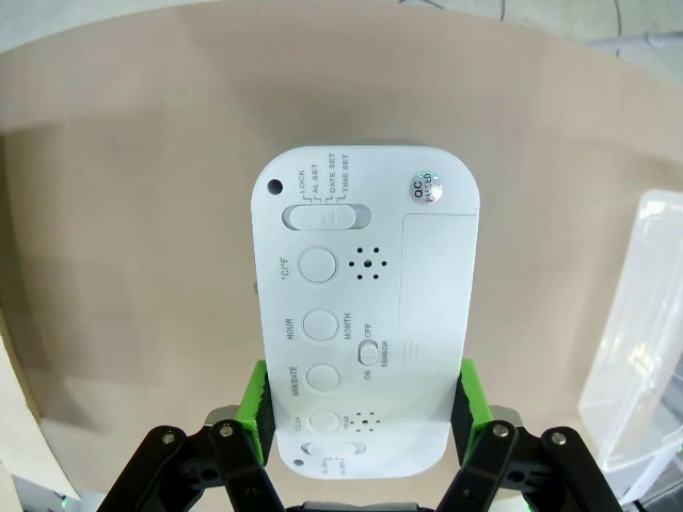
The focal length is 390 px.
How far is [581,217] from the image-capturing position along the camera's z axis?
12.74 inches

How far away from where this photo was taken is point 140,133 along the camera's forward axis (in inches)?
10.71

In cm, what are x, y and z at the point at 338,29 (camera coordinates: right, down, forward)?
(-0.3, -17.7, 25.6)

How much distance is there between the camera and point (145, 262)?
312mm

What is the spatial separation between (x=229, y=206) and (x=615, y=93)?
371mm

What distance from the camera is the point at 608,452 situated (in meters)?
0.315

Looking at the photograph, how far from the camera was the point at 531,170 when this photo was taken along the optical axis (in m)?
0.304

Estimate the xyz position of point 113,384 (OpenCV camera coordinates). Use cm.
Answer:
(-25.0, 13.2, 35.9)

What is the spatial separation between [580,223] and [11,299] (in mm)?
601

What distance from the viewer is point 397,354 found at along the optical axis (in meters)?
0.118

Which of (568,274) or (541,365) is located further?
(541,365)

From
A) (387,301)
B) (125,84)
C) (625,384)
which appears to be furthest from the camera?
(625,384)

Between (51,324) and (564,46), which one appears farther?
(51,324)

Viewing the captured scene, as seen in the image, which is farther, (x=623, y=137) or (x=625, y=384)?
(x=625, y=384)

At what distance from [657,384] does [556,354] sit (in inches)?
9.70

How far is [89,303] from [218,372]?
5.81 inches

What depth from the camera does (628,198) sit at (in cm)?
31.9

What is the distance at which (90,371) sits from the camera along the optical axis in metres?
0.351

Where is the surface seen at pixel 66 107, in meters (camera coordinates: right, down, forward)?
(-0.238, -0.136, 0.255)

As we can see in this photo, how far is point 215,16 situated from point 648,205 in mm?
457

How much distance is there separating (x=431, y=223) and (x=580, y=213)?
30.1 cm

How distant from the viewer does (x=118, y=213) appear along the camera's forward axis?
0.294 metres

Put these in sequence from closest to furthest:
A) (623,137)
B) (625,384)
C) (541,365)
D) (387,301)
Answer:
(387,301), (623,137), (625,384), (541,365)
